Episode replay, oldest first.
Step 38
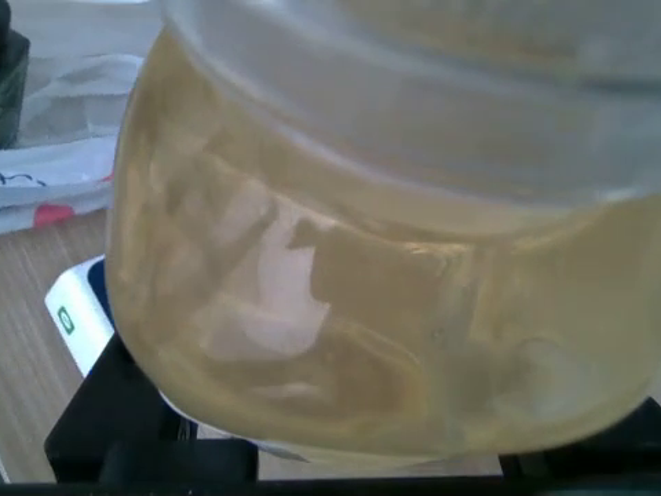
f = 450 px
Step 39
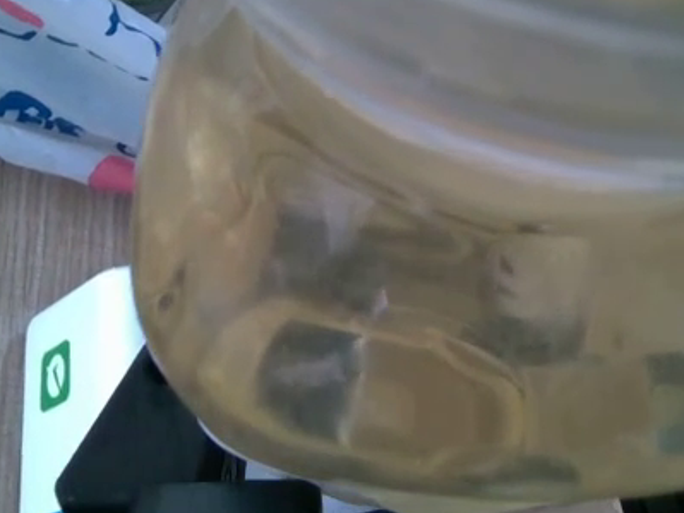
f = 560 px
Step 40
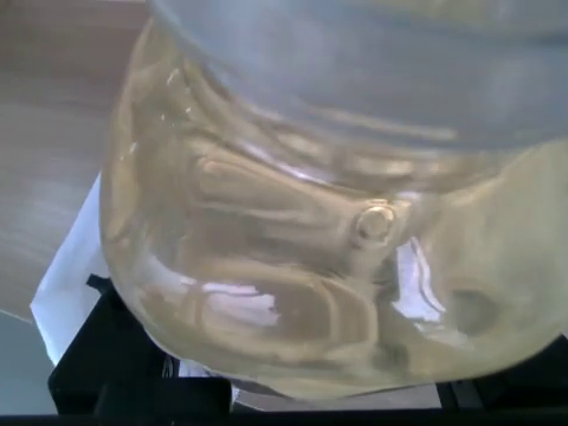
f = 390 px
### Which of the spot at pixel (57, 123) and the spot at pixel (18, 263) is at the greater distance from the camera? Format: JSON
{"value": "spot at pixel (57, 123)"}

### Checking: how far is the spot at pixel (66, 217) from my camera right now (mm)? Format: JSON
{"value_mm": 462}

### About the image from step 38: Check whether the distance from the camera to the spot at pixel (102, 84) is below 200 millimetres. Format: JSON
{"value": false}

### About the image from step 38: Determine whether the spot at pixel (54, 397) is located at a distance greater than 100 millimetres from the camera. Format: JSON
{"value": true}

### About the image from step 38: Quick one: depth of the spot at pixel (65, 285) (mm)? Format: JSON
{"value_mm": 276}

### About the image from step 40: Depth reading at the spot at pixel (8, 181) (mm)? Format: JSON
{"value_mm": 498}

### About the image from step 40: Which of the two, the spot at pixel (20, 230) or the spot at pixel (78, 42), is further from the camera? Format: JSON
{"value": "spot at pixel (78, 42)"}

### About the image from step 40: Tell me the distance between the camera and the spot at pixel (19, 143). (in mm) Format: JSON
{"value_mm": 523}

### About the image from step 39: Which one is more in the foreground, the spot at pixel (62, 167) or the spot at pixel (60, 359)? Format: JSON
{"value": "spot at pixel (60, 359)"}

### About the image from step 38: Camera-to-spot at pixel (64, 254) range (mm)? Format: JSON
{"value_mm": 322}

